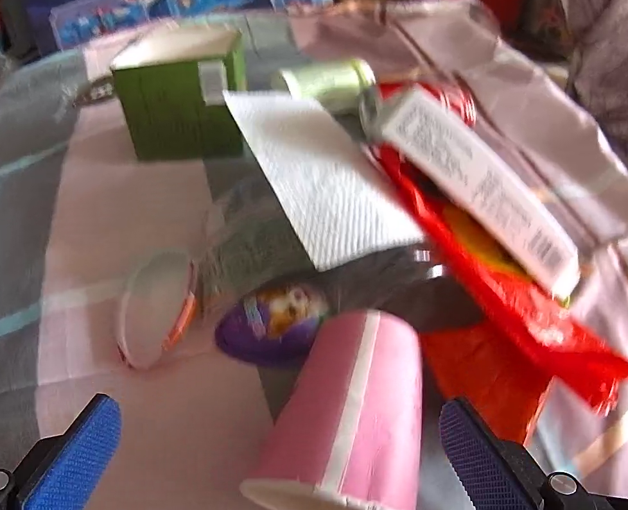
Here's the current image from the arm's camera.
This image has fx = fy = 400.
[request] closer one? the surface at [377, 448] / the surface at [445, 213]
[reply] surface at [377, 448]
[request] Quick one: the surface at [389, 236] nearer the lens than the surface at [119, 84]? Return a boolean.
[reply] true
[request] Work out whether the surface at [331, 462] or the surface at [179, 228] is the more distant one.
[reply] surface at [179, 228]
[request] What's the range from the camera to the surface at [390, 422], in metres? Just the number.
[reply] 0.134
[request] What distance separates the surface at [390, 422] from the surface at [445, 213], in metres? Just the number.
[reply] 0.124
